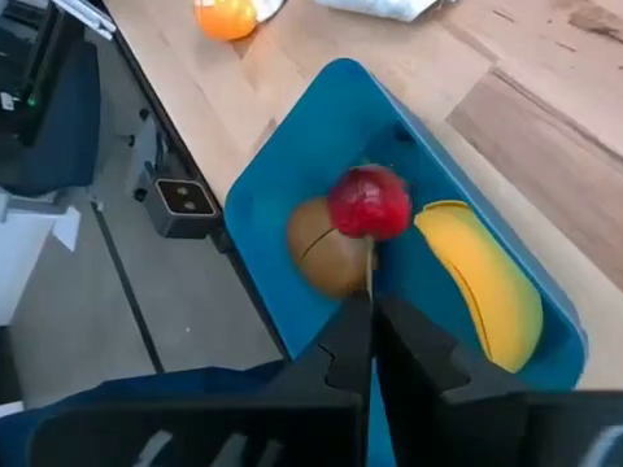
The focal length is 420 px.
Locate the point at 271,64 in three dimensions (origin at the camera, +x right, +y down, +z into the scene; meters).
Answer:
(-0.032, -0.140, 0.350)

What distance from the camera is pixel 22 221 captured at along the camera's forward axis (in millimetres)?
2973

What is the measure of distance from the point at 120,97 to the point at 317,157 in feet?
6.996

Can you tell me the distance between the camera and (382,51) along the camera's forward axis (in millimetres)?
279

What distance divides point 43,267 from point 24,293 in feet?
1.427

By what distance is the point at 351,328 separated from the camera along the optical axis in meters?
0.080

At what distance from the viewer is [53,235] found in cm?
306.2

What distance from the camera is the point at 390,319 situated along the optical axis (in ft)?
0.276

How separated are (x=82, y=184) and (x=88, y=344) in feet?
4.974

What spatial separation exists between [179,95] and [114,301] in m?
2.255

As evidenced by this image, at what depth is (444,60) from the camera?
0.250m

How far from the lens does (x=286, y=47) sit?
13.36 inches

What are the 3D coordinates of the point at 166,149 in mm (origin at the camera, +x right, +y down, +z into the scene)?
(-149, -86, 442)

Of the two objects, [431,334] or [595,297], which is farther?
[595,297]

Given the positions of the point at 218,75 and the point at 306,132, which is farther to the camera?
the point at 218,75

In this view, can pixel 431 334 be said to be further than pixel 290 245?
No

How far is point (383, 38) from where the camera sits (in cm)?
27.9
